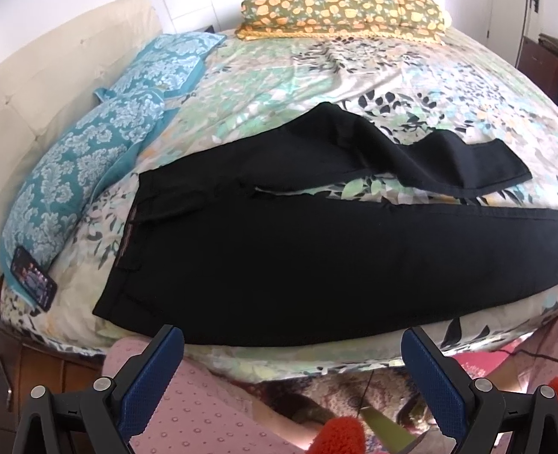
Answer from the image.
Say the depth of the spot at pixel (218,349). Somewhere near 306 millimeters.
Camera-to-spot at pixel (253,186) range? About 438 millimeters.
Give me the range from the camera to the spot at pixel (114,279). Its depth is about 376 millimeters.
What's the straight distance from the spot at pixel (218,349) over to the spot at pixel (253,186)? Looks like 262 millimeters.
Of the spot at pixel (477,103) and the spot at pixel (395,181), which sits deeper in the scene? Probably the spot at pixel (477,103).
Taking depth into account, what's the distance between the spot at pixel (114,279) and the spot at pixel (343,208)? I get 388 millimeters.
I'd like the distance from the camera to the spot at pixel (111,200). 544 millimeters or so.
